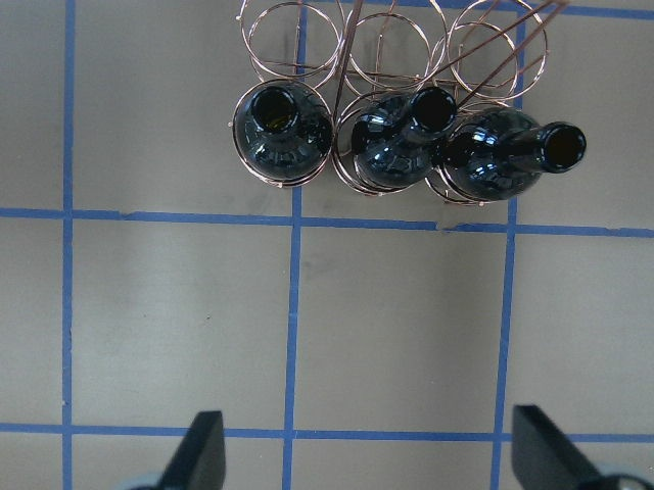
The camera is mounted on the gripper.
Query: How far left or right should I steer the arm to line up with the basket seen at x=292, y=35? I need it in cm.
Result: Left 5.2 centimetres.
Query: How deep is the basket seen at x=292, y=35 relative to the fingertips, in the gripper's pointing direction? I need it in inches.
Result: ~14.3 inches.
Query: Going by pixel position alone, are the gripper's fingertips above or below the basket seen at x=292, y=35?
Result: Below.
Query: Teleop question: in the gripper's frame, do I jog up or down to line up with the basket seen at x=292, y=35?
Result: Up.
